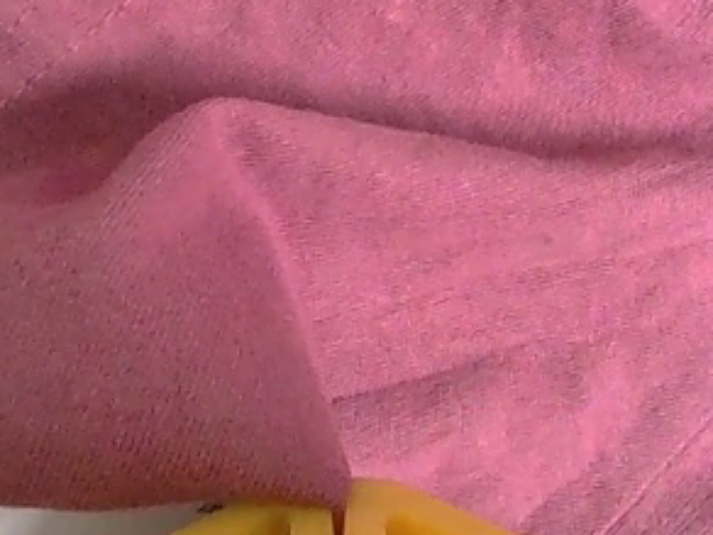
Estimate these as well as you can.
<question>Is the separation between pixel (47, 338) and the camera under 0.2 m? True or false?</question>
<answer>True.</answer>
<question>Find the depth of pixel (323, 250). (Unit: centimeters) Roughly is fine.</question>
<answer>12 cm.</answer>
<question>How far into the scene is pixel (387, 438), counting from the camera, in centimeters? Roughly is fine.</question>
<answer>12 cm.</answer>
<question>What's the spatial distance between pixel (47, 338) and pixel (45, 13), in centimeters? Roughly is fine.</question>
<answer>4 cm.</answer>
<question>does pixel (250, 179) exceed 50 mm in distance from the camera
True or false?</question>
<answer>True.</answer>
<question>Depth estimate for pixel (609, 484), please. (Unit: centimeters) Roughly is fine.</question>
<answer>13 cm.</answer>
